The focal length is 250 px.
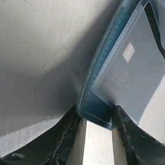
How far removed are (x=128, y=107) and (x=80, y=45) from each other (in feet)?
0.20

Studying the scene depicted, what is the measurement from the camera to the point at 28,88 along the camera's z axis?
0.381ft

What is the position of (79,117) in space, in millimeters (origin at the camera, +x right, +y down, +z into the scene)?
(-1, 17, 123)

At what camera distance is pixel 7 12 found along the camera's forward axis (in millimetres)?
90

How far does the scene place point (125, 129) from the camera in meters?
0.10

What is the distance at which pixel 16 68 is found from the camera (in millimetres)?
105

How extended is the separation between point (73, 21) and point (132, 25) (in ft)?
0.10

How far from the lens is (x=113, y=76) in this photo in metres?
0.13

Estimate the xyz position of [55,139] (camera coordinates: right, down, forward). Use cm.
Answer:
(-1.0, 2.1, 9.2)

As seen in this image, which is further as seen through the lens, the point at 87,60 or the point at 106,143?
the point at 106,143

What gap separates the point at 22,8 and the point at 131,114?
0.365 feet

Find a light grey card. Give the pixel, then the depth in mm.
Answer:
(136, 71), 149 mm

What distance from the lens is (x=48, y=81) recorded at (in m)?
0.12

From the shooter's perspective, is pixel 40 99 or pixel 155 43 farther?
pixel 155 43

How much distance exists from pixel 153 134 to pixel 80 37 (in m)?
0.20

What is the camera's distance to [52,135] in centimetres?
9.6

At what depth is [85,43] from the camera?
0.12m
